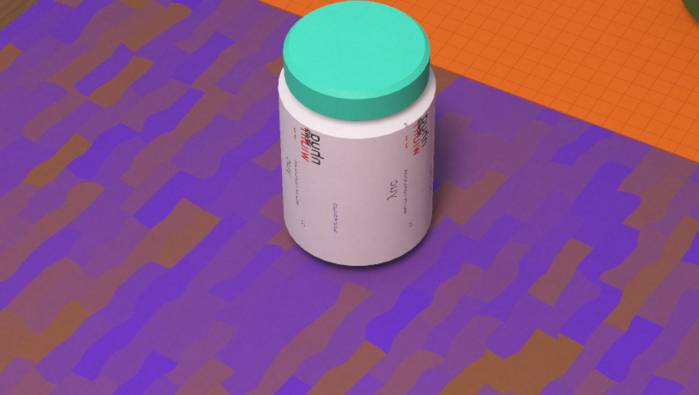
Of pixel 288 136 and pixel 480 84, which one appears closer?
pixel 288 136

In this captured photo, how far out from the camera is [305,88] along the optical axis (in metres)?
0.78

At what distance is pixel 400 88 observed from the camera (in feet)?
2.53

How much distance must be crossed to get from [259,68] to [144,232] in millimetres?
109

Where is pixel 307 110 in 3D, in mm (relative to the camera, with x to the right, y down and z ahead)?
(-16, -33, 785)

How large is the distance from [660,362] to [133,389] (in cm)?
20.3

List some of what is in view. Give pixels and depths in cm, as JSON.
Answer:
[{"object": "jar", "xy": [357, 132], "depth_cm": 77.9}]

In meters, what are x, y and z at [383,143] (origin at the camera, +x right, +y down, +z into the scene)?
(0.013, -0.020, 0.784)

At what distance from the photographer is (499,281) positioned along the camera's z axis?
0.83 metres

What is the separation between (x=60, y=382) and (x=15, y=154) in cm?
12.9

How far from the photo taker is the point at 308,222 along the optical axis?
32.38 inches

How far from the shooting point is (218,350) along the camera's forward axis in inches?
31.80

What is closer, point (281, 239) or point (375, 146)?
point (375, 146)

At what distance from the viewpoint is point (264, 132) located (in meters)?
0.89

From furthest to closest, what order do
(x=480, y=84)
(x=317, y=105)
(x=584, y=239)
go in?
(x=480, y=84)
(x=584, y=239)
(x=317, y=105)

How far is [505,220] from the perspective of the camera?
85.5 centimetres

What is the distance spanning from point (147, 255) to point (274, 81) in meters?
0.12

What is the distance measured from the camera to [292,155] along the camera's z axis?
80.5 cm
